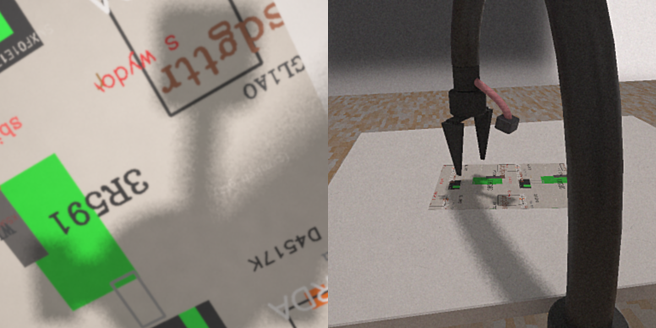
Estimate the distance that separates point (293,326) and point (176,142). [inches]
4 in
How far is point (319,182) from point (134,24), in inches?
4 in
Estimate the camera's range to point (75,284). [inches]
7 in
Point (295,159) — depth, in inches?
6 in
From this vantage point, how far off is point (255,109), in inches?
6 in
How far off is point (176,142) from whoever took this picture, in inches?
6 in
